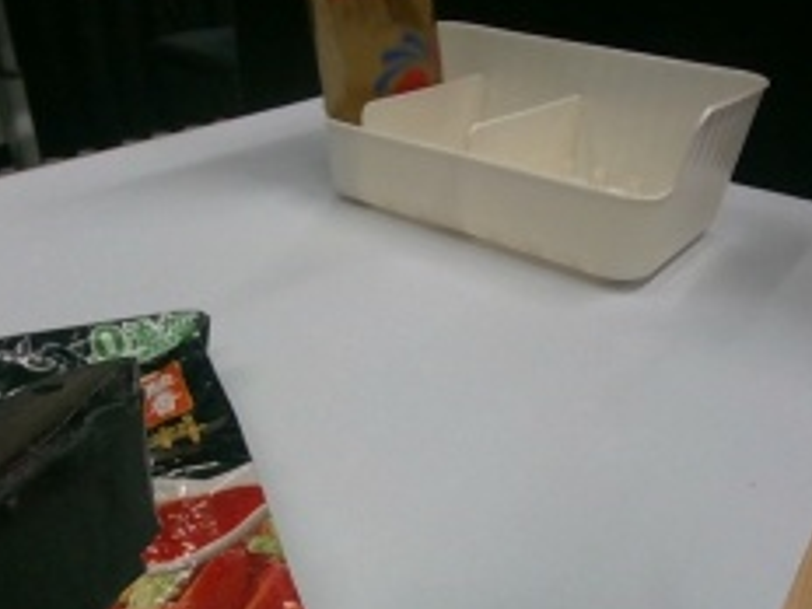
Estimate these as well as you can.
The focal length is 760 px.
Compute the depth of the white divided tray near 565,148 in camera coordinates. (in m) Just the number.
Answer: 0.493
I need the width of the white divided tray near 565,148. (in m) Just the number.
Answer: 0.209
